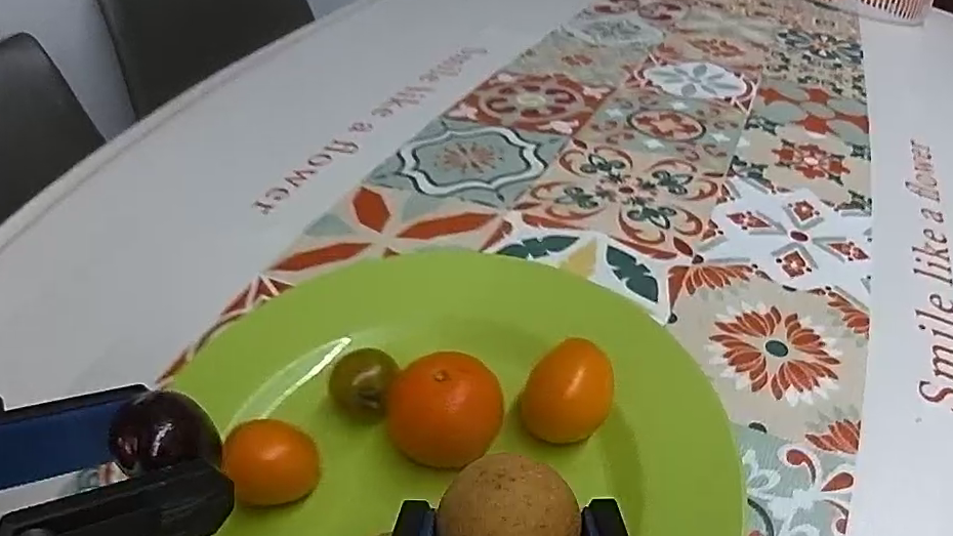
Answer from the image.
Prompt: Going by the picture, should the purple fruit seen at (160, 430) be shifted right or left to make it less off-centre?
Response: Right.

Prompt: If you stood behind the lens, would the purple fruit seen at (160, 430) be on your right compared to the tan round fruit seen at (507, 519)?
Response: No.

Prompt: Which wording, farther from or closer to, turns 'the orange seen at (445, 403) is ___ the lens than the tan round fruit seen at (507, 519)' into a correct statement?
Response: Farther from.

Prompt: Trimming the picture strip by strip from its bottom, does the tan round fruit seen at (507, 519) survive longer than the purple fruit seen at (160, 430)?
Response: No.

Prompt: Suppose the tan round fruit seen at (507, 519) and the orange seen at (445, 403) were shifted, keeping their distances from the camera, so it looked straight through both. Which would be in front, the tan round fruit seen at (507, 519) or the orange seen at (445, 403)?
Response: The tan round fruit.

